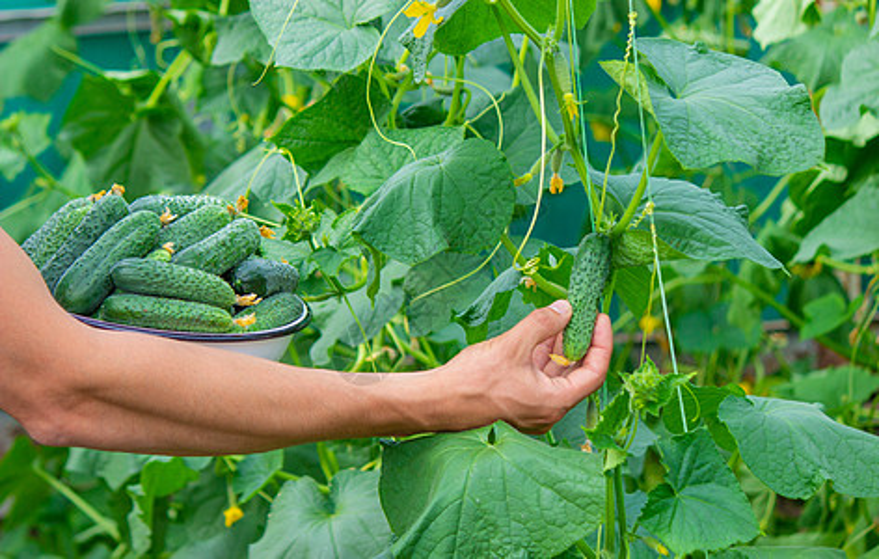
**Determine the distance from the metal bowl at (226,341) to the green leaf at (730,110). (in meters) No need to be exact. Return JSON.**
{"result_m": 0.5}

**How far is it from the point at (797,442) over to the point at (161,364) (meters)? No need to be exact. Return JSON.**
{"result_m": 0.6}

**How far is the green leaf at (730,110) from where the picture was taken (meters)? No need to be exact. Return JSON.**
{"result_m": 1.3}

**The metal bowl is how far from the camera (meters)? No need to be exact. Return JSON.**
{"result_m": 1.3}

